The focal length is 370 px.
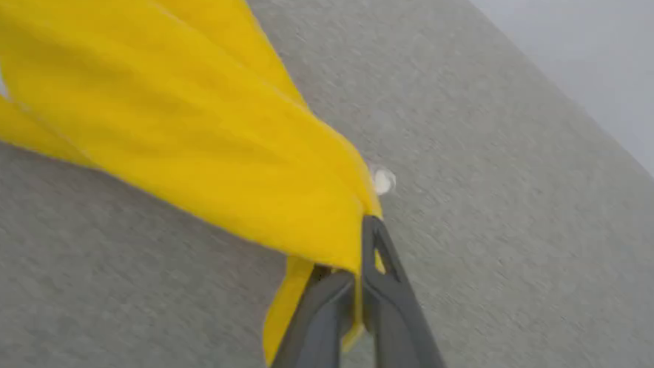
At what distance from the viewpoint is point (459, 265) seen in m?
0.182

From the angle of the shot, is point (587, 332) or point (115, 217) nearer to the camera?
point (115, 217)

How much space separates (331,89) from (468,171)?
0.091 meters

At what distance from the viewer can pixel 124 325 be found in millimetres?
128

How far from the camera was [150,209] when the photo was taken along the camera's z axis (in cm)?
14.0

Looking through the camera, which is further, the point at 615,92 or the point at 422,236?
the point at 615,92

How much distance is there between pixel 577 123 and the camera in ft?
0.915

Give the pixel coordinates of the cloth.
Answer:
(183,112)

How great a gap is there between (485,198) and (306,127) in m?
0.132

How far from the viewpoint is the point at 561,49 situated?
1.217 ft

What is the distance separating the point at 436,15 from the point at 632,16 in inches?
8.70

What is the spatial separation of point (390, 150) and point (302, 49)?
2.72 inches

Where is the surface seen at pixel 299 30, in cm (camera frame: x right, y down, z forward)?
(-1.5, -8.0, 19.2)

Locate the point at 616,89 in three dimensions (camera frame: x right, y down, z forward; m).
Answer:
(0.314, -0.103, 0.366)

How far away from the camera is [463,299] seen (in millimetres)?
176

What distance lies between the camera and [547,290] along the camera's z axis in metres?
0.201

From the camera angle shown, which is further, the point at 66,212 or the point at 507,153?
the point at 507,153

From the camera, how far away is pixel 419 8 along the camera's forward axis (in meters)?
0.246
